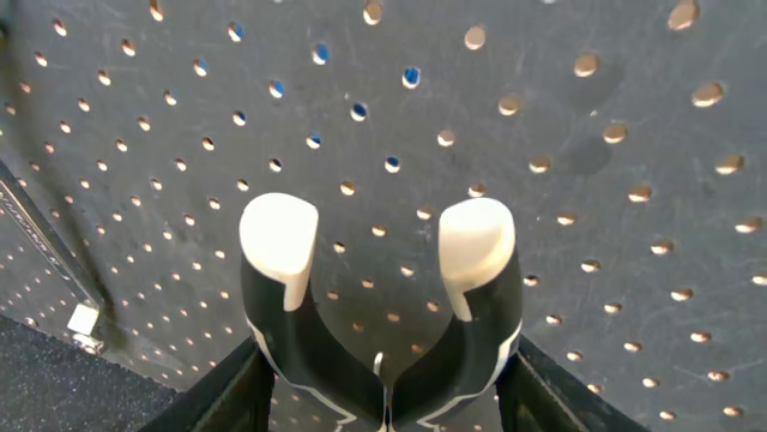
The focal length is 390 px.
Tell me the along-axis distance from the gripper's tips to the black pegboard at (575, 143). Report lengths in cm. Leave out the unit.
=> 3.0
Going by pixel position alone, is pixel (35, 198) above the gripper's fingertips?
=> yes
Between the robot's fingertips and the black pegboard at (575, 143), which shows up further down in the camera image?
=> the robot's fingertips
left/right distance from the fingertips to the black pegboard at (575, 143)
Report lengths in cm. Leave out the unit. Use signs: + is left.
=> -4.9
